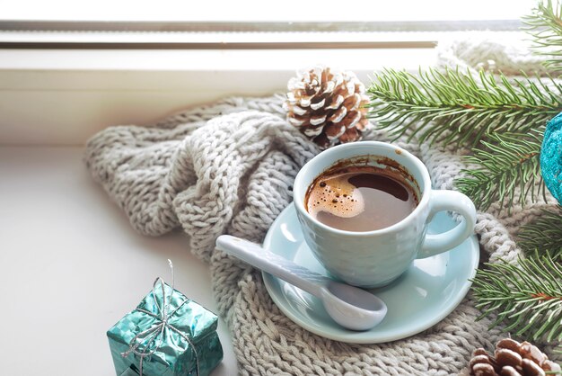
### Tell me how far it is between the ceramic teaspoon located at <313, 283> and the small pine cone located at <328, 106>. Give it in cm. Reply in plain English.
Straight line: 13.7 centimeters.

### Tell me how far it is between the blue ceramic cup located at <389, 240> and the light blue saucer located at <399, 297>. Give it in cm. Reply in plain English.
Straight line: 5.8 centimeters.

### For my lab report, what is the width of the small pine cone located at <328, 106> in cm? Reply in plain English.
About 6.3 centimeters, judging by the image.

